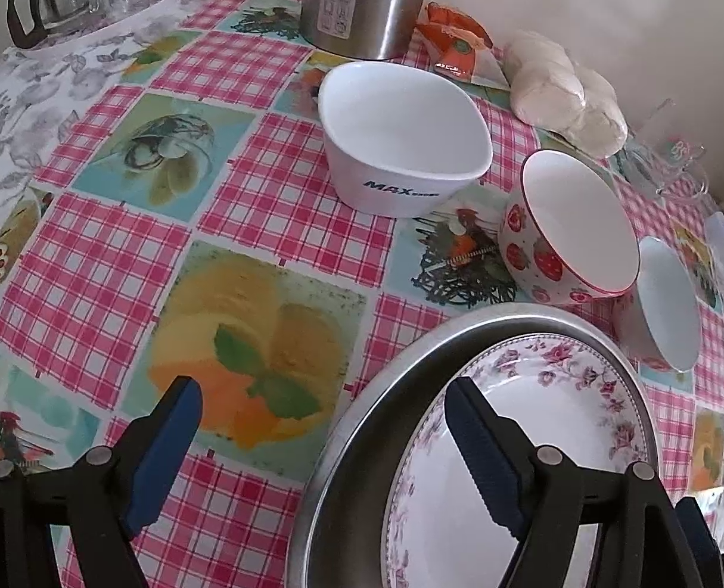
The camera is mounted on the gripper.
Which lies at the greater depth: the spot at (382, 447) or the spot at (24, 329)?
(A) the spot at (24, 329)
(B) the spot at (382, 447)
A
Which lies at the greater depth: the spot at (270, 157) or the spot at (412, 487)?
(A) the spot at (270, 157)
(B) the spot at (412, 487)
A
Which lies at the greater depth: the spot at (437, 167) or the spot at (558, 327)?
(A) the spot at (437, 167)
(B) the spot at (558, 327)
A
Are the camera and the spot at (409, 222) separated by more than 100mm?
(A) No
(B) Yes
B
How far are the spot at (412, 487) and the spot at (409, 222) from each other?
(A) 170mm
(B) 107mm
A
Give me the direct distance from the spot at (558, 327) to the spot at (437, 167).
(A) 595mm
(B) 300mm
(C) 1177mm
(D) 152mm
D
